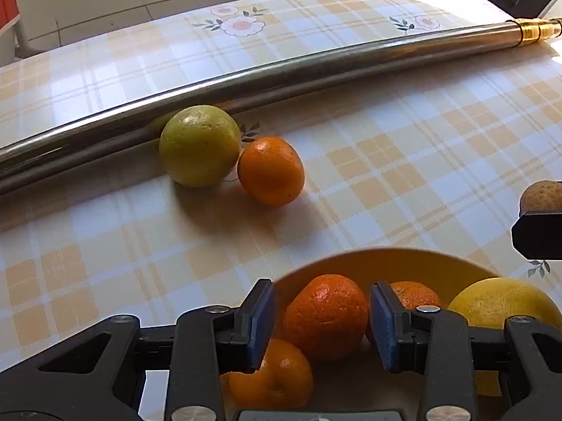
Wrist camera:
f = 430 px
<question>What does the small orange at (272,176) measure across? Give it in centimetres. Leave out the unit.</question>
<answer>3.3</answer>
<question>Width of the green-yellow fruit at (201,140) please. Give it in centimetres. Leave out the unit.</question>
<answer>4.5</answer>
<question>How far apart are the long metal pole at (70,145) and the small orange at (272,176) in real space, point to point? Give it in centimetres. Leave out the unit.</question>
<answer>12.3</answer>
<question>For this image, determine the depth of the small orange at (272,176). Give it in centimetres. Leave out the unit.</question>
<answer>22.4</answer>
